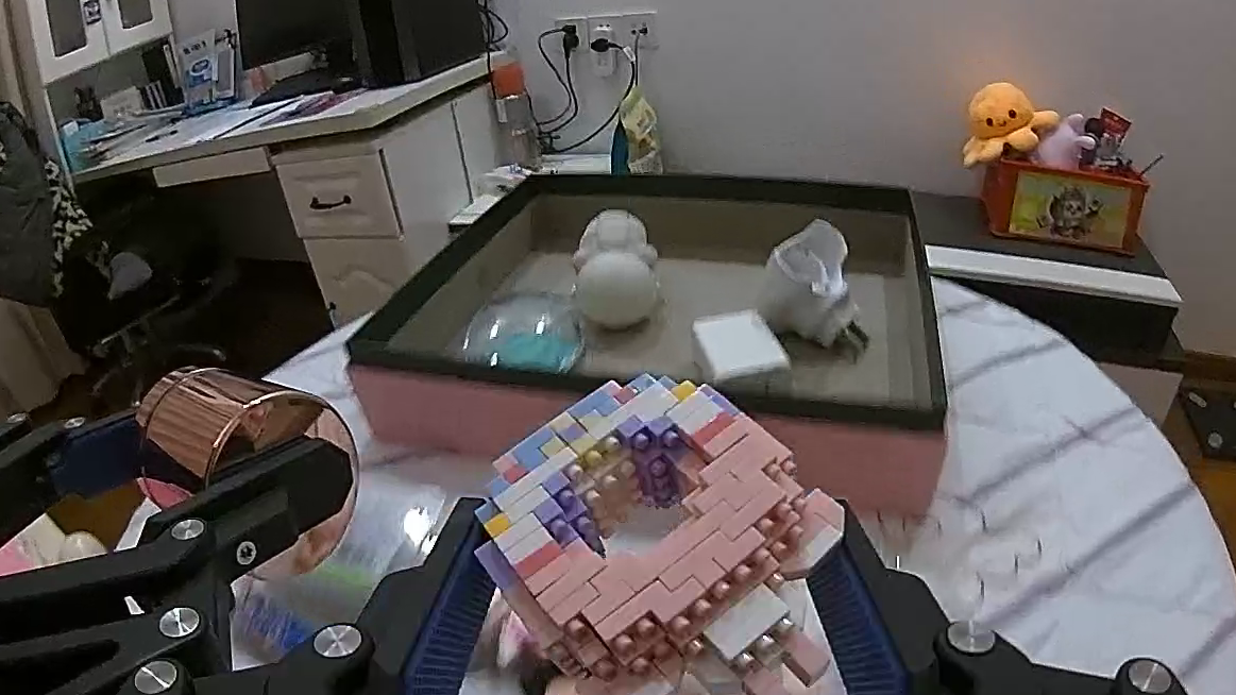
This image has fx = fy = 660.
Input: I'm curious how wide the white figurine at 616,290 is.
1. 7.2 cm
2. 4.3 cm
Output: 2. 4.3 cm
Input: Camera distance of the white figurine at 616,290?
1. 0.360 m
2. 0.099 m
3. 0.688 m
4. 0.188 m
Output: 1. 0.360 m
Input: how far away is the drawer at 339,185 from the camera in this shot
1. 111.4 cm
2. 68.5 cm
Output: 1. 111.4 cm
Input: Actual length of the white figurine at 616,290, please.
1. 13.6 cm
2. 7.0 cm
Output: 2. 7.0 cm
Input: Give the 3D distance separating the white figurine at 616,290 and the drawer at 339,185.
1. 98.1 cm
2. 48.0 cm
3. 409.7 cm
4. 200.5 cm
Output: 1. 98.1 cm
